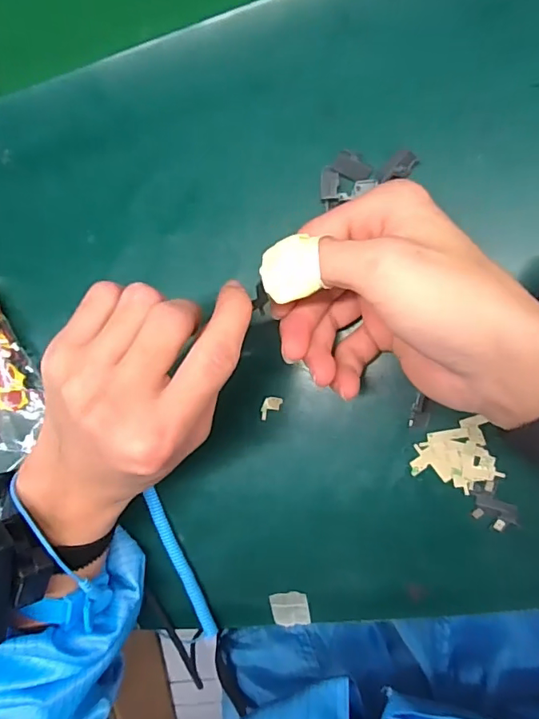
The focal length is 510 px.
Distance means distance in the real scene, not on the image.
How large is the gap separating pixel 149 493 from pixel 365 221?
204 millimetres

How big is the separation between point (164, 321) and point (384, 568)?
193 millimetres

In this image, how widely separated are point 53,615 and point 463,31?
381mm

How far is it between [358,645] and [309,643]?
59 millimetres

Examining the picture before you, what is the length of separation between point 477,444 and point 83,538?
8.58 inches

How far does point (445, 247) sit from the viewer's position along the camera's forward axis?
0.670 ft

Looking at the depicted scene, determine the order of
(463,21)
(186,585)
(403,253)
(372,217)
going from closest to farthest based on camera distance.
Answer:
(403,253)
(372,217)
(463,21)
(186,585)

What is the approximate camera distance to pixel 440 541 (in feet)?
0.92

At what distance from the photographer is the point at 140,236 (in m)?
0.32

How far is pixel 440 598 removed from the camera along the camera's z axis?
284 millimetres

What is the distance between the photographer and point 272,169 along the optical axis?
0.30 metres

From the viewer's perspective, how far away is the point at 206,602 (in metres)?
0.31

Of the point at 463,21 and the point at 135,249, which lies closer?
the point at 463,21

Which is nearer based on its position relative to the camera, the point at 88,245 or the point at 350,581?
the point at 350,581

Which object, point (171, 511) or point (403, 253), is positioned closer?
point (403, 253)

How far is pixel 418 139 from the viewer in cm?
28.4

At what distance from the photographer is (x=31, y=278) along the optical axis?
344 millimetres

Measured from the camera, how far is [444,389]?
227 millimetres

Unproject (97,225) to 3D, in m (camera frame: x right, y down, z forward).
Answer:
(-0.108, -0.083, 0.329)

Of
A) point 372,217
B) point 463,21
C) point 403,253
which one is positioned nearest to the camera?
point 403,253

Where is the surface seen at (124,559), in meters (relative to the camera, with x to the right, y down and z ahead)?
(-0.091, 0.126, 0.307)

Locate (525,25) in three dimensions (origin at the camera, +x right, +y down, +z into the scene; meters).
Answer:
(0.128, -0.166, 0.270)

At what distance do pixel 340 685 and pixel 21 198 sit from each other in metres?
0.36
